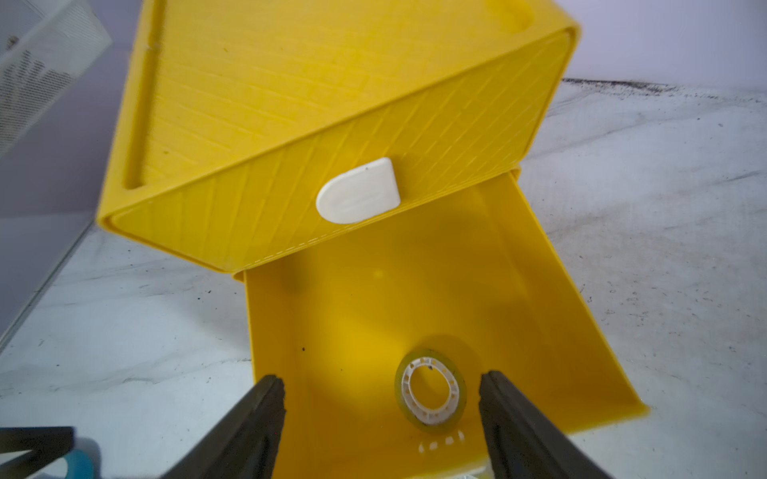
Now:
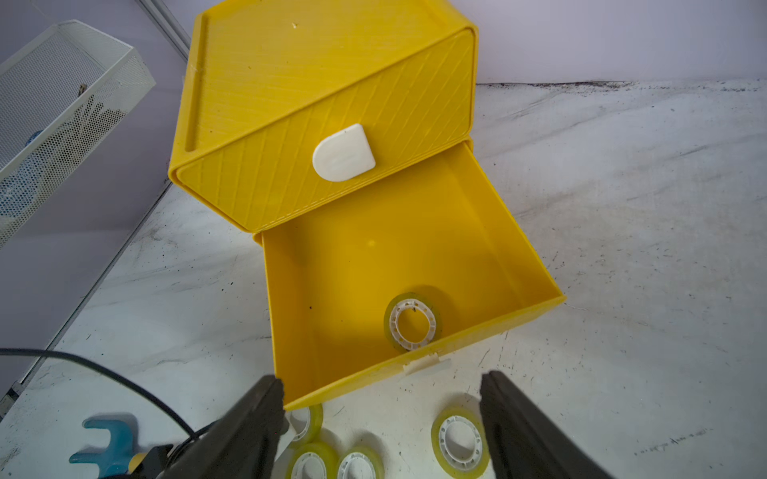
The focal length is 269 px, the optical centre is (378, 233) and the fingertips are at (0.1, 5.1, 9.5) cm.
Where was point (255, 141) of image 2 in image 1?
[231, 177]
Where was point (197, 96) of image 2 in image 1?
[148, 89]
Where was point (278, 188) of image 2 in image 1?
[265, 228]
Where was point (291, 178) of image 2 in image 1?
[284, 216]
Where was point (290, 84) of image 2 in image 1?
[285, 86]
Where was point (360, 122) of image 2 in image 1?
[387, 154]
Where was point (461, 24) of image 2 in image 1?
[558, 23]
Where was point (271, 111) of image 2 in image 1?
[256, 129]
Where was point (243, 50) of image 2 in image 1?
[217, 21]
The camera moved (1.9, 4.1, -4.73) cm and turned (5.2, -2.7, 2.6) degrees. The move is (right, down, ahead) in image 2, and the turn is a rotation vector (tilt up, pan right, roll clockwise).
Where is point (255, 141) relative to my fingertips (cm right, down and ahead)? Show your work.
Match in image 1: (231, 177)
Lens distortion: small
With the camera's turn undone = (231, 177) rotated by (-5.2, 2.7, -2.6) degrees = (247, 209)
Parallax in y = 209 - 141 = 68 px
Pixels from centre = 209 - 233 = -24 px
Depth = (focal length * move down - pixels from centre * move ahead) / parallax = (269 * 4.1 - (-24) * (-4.73)) / 68 = (1102.9 - 113.52) / 68 = 989.38 / 68 = 14.5 cm
Right of the camera ~ -6.7 cm
Down from the camera ~ -4.7 cm
Offset = (right, down, depth) - fingertips = (-6.7, -4.7, 14.5) - (0.1, 5.1, 9.5) = (-6.8, -9.8, 5.0) cm
Would closing now pinch that exact spot? no
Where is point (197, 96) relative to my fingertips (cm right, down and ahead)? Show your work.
Match in image 1: (148, 89)
Lens distortion: small, but non-square pixels can throw off triangulation
Estimated depth ~ 18.6 cm
Right of the camera ~ -12.6 cm
Down from the camera ~ -8.8 cm
Offset = (right, down, depth) - fingertips = (-12.6, -8.8, 18.6) - (0.1, 5.1, 9.5) = (-12.7, -13.9, 9.1) cm
Would closing now pinch that exact spot? no
